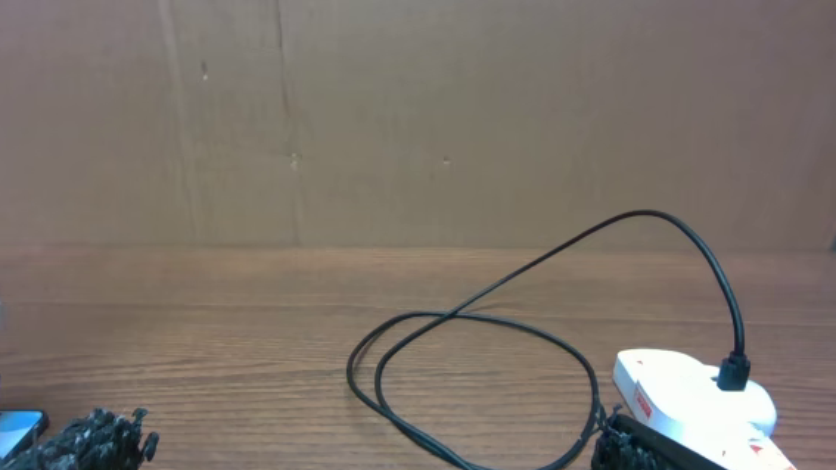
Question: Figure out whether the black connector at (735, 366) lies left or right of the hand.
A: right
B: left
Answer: A

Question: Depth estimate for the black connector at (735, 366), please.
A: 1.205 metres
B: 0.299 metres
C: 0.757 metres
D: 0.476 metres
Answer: B

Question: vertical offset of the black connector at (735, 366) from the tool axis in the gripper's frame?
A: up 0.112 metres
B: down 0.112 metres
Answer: B

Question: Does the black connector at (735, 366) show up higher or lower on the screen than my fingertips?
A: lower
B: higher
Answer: B

